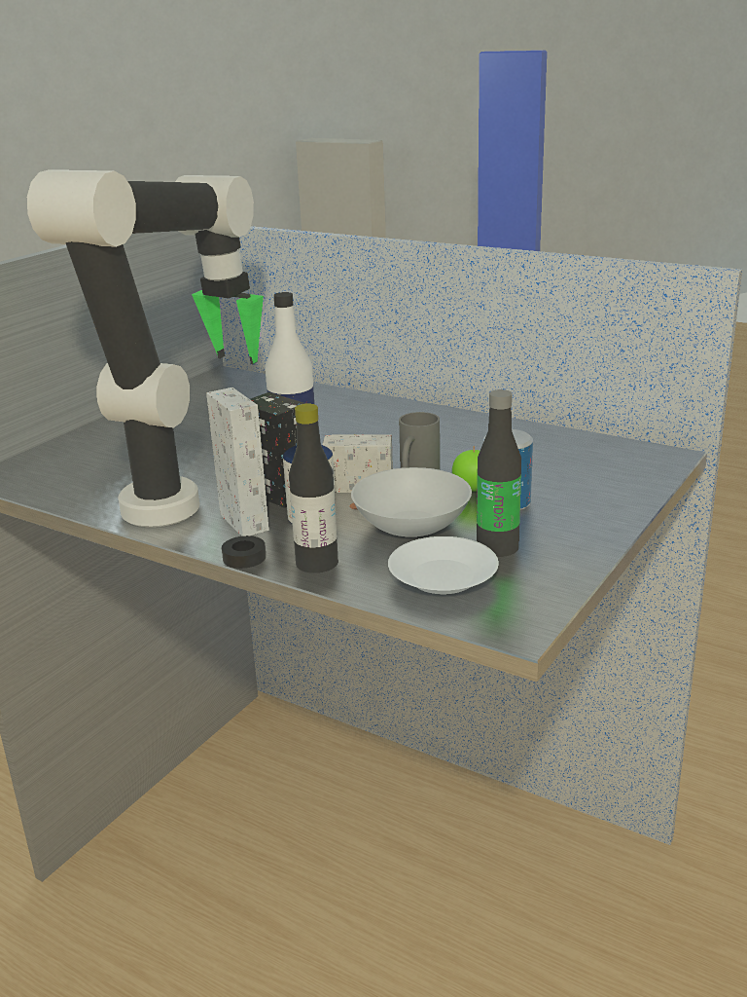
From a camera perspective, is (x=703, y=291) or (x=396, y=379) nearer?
(x=703, y=291)

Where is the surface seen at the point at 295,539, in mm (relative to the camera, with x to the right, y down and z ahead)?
(-108, 57, 1382)

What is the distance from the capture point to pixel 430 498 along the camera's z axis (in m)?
1.55

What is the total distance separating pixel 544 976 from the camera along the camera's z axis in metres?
1.84

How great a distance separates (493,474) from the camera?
135.6cm

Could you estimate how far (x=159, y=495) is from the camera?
5.031 ft

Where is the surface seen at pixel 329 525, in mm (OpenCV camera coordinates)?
(-60, 36, 1365)

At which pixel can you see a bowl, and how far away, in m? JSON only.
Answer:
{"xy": [411, 499], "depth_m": 1.555}

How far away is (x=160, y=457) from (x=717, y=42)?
5021mm

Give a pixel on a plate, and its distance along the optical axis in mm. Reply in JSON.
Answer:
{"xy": [443, 564], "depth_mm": 1387}

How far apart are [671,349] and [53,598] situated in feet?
4.07

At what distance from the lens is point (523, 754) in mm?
2244

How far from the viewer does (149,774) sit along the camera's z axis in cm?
232.1

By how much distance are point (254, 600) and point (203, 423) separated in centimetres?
73.0

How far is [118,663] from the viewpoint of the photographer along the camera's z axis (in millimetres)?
2155

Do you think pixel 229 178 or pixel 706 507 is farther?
pixel 706 507

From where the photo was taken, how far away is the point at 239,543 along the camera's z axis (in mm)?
1440

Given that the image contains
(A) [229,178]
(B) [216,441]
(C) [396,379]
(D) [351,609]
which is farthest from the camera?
(C) [396,379]

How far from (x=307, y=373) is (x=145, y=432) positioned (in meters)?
0.28
